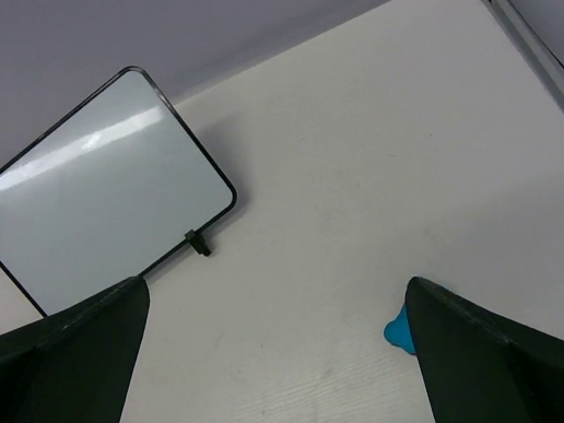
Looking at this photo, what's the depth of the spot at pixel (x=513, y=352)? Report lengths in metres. 0.081 m
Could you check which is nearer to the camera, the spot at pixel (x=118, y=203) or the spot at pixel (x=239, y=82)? The spot at pixel (x=118, y=203)
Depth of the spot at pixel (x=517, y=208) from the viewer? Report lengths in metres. 0.433 m
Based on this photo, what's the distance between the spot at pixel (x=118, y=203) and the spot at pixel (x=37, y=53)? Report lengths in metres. 0.270 m
